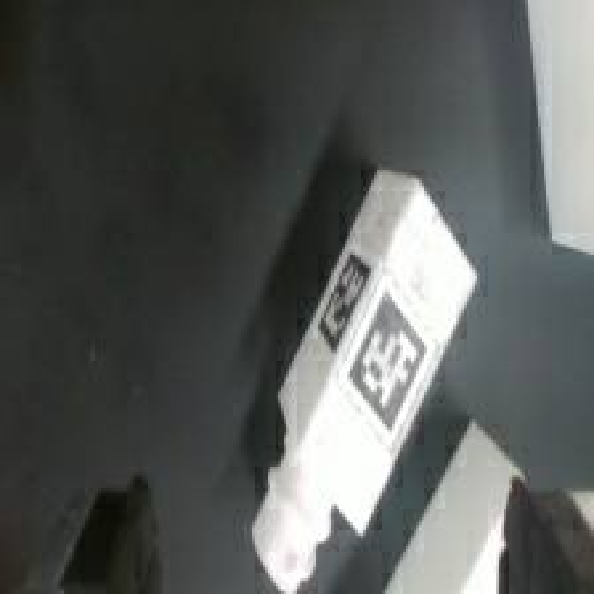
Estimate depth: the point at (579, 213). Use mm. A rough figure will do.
168
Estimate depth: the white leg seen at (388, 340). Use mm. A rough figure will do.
134
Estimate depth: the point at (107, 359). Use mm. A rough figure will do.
144
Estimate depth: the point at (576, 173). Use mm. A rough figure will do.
165
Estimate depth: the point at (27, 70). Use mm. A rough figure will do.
129
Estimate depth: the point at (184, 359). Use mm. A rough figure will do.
150
